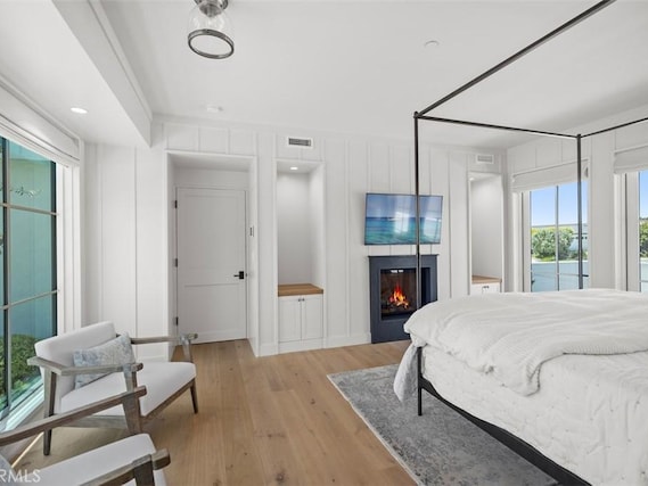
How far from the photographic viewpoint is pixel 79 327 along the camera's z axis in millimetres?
3157

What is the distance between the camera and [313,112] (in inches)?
138

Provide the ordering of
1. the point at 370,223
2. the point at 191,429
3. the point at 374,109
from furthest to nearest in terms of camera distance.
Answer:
the point at 370,223, the point at 374,109, the point at 191,429

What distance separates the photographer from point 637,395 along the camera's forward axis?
1.17 metres

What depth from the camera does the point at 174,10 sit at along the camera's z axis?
1957mm

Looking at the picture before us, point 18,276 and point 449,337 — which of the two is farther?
point 18,276

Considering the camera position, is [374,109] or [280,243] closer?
[374,109]

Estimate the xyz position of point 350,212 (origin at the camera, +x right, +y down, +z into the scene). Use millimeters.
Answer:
(330, -387, 4225)

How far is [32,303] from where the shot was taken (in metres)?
2.66

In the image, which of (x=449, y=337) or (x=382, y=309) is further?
(x=382, y=309)

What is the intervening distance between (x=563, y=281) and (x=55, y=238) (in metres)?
5.68

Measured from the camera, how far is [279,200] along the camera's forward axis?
183 inches

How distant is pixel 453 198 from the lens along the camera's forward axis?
4666 mm

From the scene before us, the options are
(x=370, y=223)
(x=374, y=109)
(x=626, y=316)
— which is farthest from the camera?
(x=370, y=223)

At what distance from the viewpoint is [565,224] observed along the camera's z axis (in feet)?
13.9

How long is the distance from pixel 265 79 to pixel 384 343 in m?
3.27

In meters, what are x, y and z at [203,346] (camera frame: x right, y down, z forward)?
(-1.53, 1.31, 4.29)

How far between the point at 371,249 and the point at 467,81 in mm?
2142

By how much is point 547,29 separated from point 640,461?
235cm

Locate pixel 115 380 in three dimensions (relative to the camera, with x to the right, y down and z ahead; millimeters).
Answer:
(-1376, 910, 2236)

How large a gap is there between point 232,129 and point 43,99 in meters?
1.74

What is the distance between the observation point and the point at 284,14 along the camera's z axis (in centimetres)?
197

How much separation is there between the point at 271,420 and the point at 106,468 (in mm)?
1268
